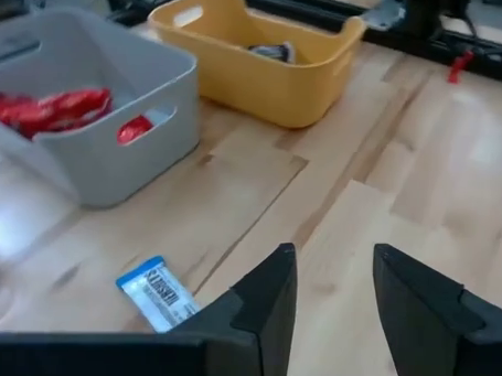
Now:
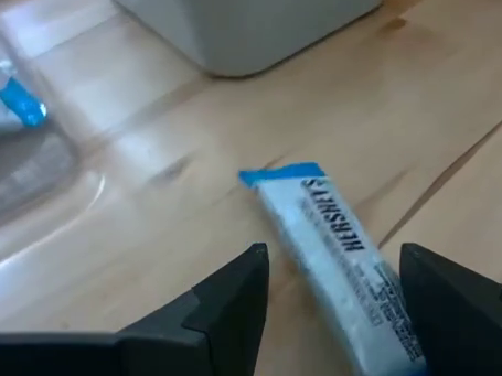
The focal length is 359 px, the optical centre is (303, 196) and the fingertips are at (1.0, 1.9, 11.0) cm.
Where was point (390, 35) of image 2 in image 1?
[204, 166]
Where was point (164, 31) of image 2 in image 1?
[47, 175]
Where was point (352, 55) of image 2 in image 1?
[182, 182]
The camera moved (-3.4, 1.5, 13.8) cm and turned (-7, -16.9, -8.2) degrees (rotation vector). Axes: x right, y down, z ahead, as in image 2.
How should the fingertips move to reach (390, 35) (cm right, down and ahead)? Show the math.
Match in image 1: (204, 166)
Lens distortion: small
Without the rotation = (204, 166) rotated by (7, 16.9, 8.2) degrees = (320, 117)
Parallax in y = 117 - 35 = 82 px
Pixels from centre = 117 - 196 = -79 px
Depth = (focal length * move down - pixels from centre * move ahead) / parallax = (359 * 1.5 - (-79) * 13.8) / 82 = (538.5 - (-1090.2)) / 82 = 1628.7 / 82 = 19.9 cm
Right of the camera = (x - centre x) * depth / focal length = (390 - 303) * 19.9 / 359 = 4.8 cm
Down from the camera = (y - centre y) * depth / focal length = (35 - 196) * 19.9 / 359 = -8.9 cm
Offset = (right, down, depth) - fingertips = (4.8, -8.9, 19.9) - (1.0, 1.9, 11.0) = (3.8, -10.8, 8.9) cm
Between the fingers? no
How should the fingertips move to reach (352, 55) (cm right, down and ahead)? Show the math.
Match in image 1: (182, 182)
Lens distortion: small
Without the rotation = (182, 182) rotated by (7, 16.9, 8.2) degrees = (297, 130)
Parallax in y = 130 - 55 = 75 px
Pixels from centre = 130 - 196 = -66 px
Depth = (focal length * move down - pixels from centre * move ahead) / parallax = (359 * 1.5 - (-66) * 13.8) / 75 = (538.5 - (-910.8)) / 75 = 1449.3 / 75 = 19.3 cm
Right of the camera = (x - centre x) * depth / focal length = (352 - 303) * 19.3 / 359 = 2.6 cm
Down from the camera = (y - centre y) * depth / focal length = (55 - 196) * 19.3 / 359 = -7.6 cm
Offset = (right, down, depth) - fingertips = (2.6, -7.6, 19.3) - (1.0, 1.9, 11.0) = (1.6, -9.5, 8.3) cm
Between the fingers? no
